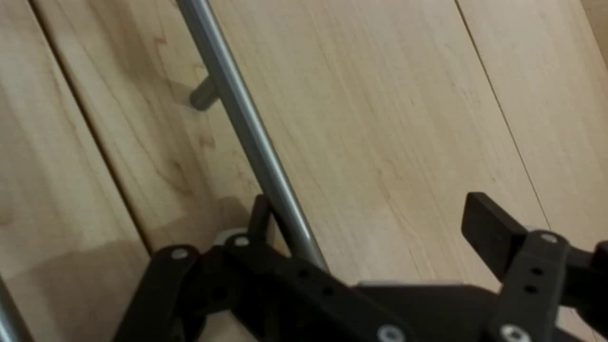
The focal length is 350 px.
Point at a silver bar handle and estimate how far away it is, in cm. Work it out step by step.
Pixel: (231, 90)
Edges: (239, 140), (265, 129)
Span in the image = sqrt((265 - 239)**2 + (140 - 129)**2) = 28 px
Physical span ~ 1.0 cm
Distance = focal length * physical span / span in the image = 350 * 1.0 / 28 = 12.5 cm
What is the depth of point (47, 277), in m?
0.099
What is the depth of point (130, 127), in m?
0.126
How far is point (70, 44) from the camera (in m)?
0.122
